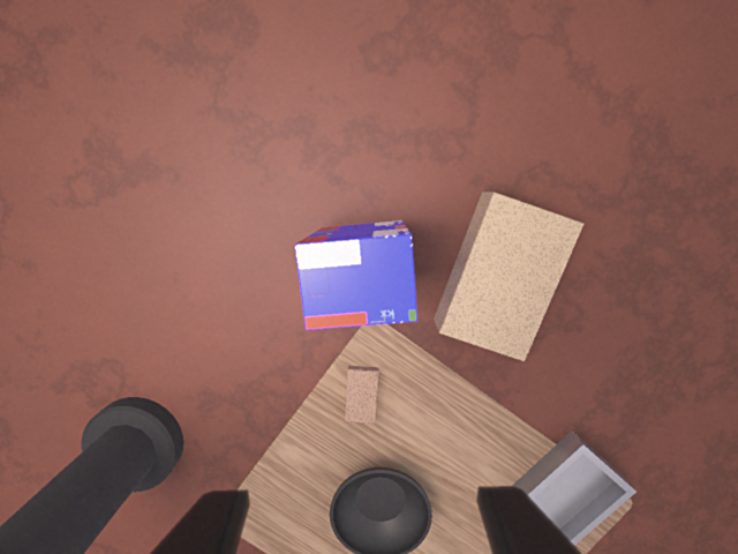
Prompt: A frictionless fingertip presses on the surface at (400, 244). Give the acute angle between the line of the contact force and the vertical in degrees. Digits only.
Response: 0

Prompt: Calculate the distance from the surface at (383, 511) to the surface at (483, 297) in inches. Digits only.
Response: 9.7

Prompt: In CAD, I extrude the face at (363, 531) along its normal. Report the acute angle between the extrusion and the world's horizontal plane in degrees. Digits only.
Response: 52

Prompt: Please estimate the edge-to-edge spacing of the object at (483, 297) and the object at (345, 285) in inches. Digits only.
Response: 1.4

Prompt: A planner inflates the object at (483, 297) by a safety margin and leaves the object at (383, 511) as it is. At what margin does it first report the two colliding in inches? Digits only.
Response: 5.6

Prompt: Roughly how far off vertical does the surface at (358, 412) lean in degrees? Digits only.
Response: 90

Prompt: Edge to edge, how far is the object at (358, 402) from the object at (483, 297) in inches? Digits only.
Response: 2.7

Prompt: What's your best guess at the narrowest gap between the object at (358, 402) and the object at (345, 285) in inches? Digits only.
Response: 3.0

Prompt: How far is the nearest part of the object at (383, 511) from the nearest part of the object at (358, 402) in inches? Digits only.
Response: 1.6

